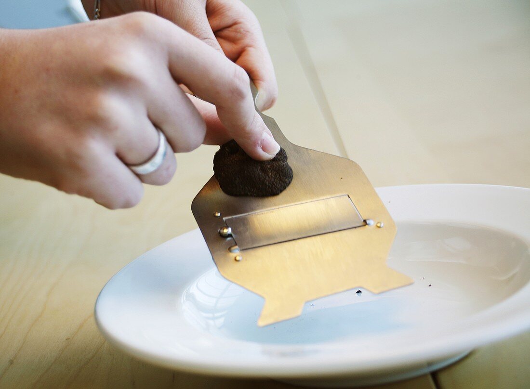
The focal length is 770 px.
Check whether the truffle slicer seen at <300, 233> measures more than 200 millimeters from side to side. No
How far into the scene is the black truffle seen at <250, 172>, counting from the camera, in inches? The black truffle seen at <250, 172> sits about 14 inches away.
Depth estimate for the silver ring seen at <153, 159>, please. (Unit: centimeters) That's 32 centimeters.
